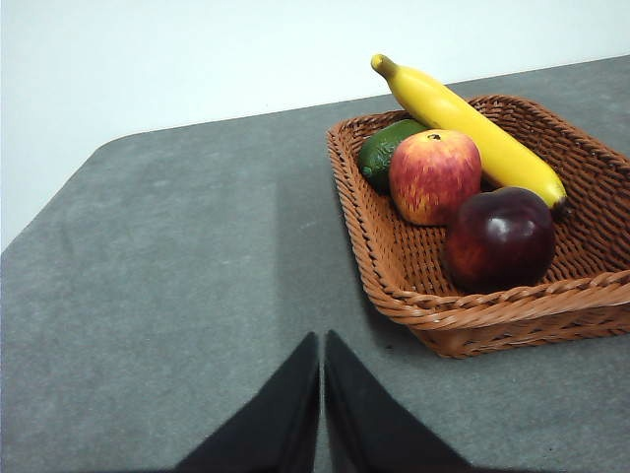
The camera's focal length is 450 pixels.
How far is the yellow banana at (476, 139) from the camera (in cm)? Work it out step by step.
Physical span ≈ 18.9 cm
Edge pixels: (371, 59), (559, 203)
Apparent span = √((559 - 371)² + (203 - 59)²) = 237 px
Distance from the camera = focal length × physical span / apparent span = 450 × 18.9 / 237 = 35.9 cm
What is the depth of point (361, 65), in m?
0.684
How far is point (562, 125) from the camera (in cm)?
36.3
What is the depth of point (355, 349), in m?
0.275
